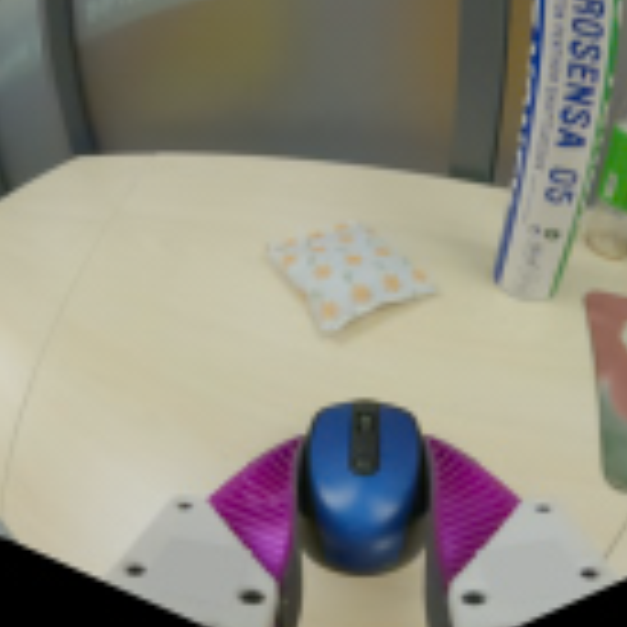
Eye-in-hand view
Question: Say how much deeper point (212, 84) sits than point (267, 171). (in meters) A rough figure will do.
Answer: Approx. 0.11m.

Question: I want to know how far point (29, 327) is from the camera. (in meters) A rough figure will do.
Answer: Approx. 0.36m.

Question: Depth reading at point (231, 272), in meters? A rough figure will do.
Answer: Approx. 0.39m.

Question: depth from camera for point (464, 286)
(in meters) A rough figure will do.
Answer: Approx. 0.34m.

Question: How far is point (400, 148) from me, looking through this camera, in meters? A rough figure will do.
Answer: Approx. 0.61m.

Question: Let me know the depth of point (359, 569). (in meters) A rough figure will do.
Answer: Approx. 0.11m.

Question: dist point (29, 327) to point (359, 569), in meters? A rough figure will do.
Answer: Approx. 0.42m.

